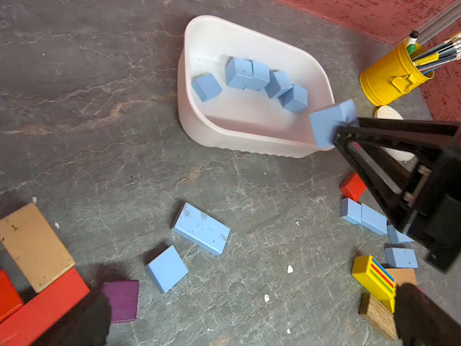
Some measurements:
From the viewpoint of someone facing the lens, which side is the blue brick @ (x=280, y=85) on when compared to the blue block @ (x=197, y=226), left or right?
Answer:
Left.
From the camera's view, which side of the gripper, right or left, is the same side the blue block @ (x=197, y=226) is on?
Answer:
Left.
